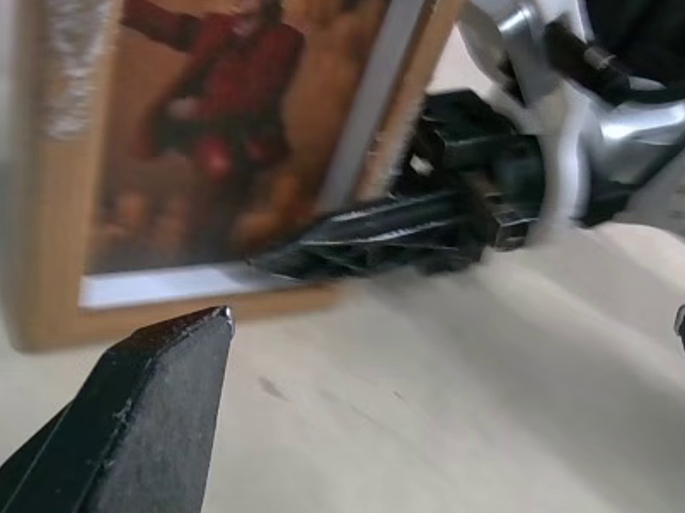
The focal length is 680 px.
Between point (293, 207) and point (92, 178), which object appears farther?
point (293, 207)

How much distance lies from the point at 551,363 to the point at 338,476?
0.126m

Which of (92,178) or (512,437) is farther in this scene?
(512,437)

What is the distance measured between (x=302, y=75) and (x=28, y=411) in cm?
12.7

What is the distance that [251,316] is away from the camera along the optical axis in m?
0.248

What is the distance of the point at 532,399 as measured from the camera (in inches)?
10.85

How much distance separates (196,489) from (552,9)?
20.4 centimetres

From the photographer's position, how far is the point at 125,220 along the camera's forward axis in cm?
21.3

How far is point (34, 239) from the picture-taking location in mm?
189

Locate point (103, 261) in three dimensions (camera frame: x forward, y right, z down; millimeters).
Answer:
(218, -75, 2)

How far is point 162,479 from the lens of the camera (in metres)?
0.076

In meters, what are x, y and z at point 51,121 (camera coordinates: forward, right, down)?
(0.169, -0.069, -0.032)

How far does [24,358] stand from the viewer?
0.684 feet

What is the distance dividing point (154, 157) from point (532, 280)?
0.205m

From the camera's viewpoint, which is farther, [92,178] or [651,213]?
[651,213]

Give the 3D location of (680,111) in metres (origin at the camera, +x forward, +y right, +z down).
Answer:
(0.259, 0.135, -0.058)

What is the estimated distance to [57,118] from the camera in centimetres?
16.9

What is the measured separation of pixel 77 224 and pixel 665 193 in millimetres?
220

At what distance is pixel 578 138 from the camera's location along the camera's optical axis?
24.3 cm

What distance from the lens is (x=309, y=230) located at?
0.767 feet
